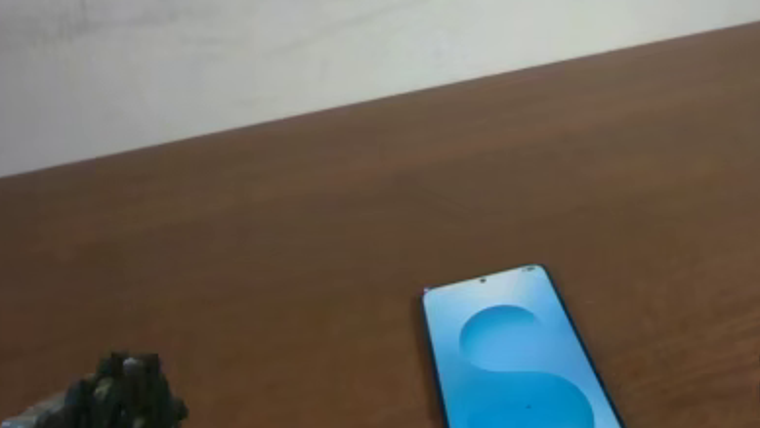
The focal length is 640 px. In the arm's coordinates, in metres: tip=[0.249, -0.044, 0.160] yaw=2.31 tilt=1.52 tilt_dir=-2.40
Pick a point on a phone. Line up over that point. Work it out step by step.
Phone: at (528, 395)
Where the gripper would land: below the image
Offset right in the image ≈ 0.009 m
Offset up in the image ≈ 0.138 m
Image right, in the arm's axes = (cos(yaw), sin(yaw)) = (cos(2.31), sin(2.31)) = (-0.674, 0.739)
Image up, in the arm's axes = (-sin(yaw), cos(yaw)) = (-0.739, -0.674)
Move = offset right · image right + offset up · image up = 0.009 · (-0.674, 0.739) + 0.138 · (-0.739, -0.674) = (-0.108, -0.086) m
New position = tip + move = (0.249, -0.044) + (-0.108, -0.086) = (0.141, -0.130) m
Length of the move = √((-0.108)² + (-0.086)²) = 0.138 m
Lined up before moving (within 0.02 m)? 0.138 ≥ 0.02, so no
